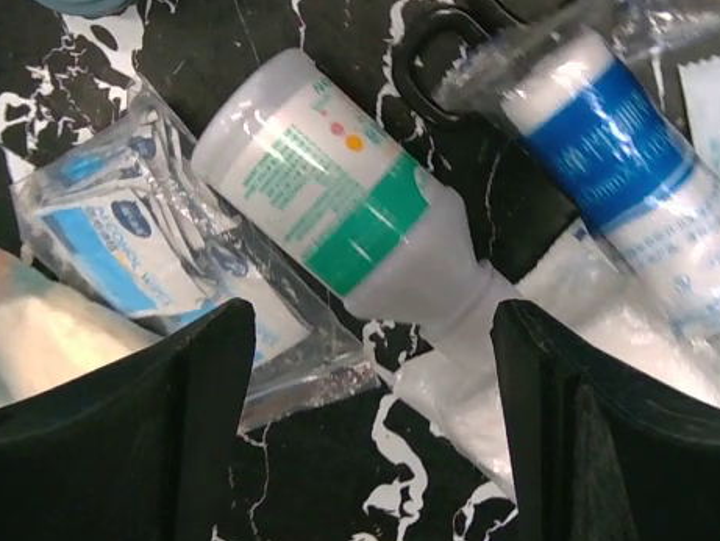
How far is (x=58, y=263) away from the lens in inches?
9.07

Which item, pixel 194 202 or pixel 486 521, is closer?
pixel 194 202

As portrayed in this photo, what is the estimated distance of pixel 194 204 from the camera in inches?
7.94

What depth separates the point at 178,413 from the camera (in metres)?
0.099

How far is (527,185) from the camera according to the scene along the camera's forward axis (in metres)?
0.183

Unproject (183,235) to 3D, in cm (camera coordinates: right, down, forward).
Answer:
(-5.6, -1.1, 20.2)

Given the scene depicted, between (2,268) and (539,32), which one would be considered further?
(2,268)

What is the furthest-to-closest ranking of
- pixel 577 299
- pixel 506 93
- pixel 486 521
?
pixel 486 521 > pixel 577 299 > pixel 506 93

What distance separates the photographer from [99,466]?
0.073 metres

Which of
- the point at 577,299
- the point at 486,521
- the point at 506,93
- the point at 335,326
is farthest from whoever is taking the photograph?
the point at 486,521

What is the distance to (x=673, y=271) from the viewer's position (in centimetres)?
14.8

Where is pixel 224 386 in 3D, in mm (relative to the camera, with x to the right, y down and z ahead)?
(-26, 23, 124)

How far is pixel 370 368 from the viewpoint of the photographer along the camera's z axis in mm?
223

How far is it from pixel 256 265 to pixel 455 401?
82mm

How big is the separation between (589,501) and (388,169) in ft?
0.318

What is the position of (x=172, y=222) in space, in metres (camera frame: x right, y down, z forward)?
(-0.059, -0.015, 0.198)

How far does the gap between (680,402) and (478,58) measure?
0.328 feet

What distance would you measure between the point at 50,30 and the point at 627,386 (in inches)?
7.83

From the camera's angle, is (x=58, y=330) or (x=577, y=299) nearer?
(x=577, y=299)

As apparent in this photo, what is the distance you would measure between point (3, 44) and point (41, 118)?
0.082ft

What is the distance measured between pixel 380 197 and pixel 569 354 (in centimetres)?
6.8

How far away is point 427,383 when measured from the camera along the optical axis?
215 millimetres

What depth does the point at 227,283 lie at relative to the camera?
0.214m
